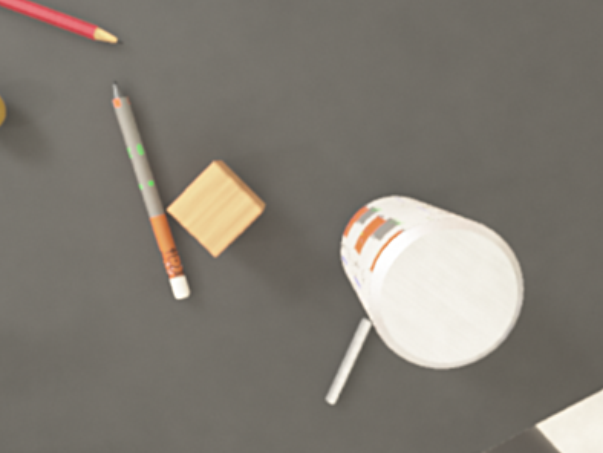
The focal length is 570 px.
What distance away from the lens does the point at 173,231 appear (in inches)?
13.90

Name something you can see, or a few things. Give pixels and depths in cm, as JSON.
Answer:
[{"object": "cube", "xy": [216, 207], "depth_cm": 31.4}, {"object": "pencil", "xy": [20, 5], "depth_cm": 32.6}, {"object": "pen", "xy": [149, 192], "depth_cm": 34.1}, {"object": "can", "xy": [432, 280], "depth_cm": 23.7}]

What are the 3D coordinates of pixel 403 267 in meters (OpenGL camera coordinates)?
(0.042, -0.017, -0.236)

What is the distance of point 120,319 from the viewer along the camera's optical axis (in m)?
0.359

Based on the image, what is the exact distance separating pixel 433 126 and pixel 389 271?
0.479ft

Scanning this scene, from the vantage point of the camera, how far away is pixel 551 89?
350 mm

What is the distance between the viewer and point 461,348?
0.792 ft

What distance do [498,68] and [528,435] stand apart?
538 millimetres

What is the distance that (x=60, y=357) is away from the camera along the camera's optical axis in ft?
1.185

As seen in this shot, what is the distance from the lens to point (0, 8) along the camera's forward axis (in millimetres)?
333

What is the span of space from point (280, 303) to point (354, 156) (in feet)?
0.340

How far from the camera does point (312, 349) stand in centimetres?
36.6

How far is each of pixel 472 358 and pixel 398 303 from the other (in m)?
0.041

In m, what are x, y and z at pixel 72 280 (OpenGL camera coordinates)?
(-0.146, -0.035, -0.355)

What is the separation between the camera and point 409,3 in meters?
0.341
